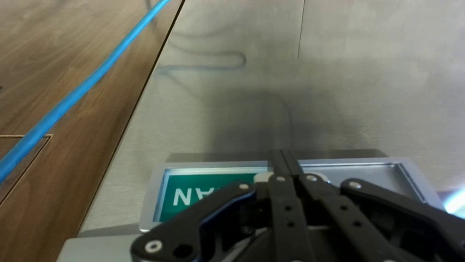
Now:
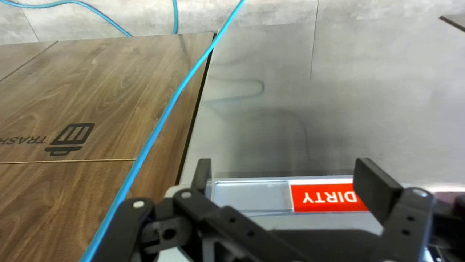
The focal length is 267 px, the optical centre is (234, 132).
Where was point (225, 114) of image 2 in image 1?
[190, 79]
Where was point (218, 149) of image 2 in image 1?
[175, 123]
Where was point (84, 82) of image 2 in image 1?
[4, 36]
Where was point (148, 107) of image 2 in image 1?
[85, 68]
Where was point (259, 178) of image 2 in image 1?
[233, 166]
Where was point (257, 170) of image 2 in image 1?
[229, 154]
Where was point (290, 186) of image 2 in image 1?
hidden
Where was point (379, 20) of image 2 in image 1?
out of view
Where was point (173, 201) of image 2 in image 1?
on the gripper
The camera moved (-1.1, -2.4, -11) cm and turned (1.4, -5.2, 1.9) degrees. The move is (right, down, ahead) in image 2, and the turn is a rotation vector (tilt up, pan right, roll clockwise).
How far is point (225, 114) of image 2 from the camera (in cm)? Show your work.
Match in image 1: (190, 79)
Lens distortion: small
Without the rotation = (190, 79) rotated by (-1.4, 5.2, -1.9) degrees = (213, 87)
Parallax in y = 87 - 114 = -27 px
Pixels from centre = 87 - 132 = -45 px
Depth = (focal length · move down - pixels from centre · move ahead) / parallax = (267 · (-2.4) - (-45) · (-11)) / (-27) = (-640.8 - 495) / (-27) = -1135.8 / (-27) = 42.1 cm
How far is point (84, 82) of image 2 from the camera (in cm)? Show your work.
Match in image 1: (4, 36)
Lens distortion: small
Without the rotation = (4, 36) rotated by (-1.4, 5.2, -1.9) degrees = (42, 56)
Parallax in x = 42 - 84 = -42 px
Pixels from centre = 42 - 234 = -192 px
Depth = (focal length · move right - pixels from centre · move ahead) / parallax = (267 · (-1.1) - (-192) · (-11)) / (-42) = (-293.7 - 2112) / (-42) = -2405.7 / (-42) = 57.3 cm
